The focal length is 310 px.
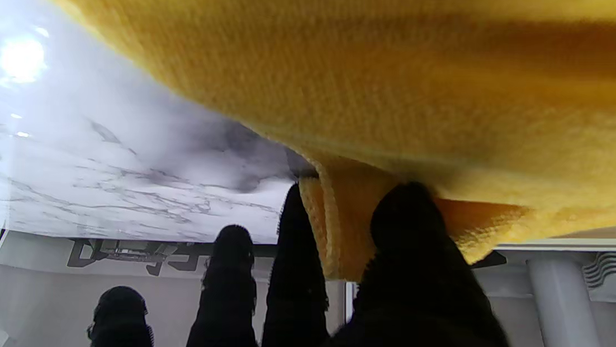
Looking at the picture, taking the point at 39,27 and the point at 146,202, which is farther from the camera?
the point at 146,202

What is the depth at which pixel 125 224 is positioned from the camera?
0.30m

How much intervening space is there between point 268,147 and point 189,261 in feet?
1.31

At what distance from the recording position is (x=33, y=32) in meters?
0.06

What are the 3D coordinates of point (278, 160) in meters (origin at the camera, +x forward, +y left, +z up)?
(0.119, 0.012, 0.005)

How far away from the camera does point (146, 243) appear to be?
45.6cm

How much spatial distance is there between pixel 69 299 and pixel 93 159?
0.43 m

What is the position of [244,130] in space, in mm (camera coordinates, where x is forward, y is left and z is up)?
(98, 21, 14)

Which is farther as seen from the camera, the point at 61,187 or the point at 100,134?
the point at 61,187

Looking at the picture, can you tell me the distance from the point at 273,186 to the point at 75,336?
448 mm

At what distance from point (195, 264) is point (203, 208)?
0.885 feet

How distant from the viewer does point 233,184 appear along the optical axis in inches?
6.15

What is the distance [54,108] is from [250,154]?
0.205 ft

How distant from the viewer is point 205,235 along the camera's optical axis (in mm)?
363

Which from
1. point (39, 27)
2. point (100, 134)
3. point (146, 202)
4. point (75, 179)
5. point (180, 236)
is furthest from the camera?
point (180, 236)

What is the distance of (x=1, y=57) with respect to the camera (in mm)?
64

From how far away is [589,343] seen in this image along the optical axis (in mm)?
382

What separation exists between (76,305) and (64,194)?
1.109ft

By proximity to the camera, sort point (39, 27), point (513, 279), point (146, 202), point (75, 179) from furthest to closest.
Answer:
1. point (513, 279)
2. point (146, 202)
3. point (75, 179)
4. point (39, 27)

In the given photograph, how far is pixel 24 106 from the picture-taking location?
0.273ft

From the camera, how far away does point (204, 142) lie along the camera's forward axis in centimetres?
10.7

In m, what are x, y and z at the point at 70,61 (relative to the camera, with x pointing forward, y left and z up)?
(0.065, 0.053, 0.025)

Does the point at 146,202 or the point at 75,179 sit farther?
the point at 146,202
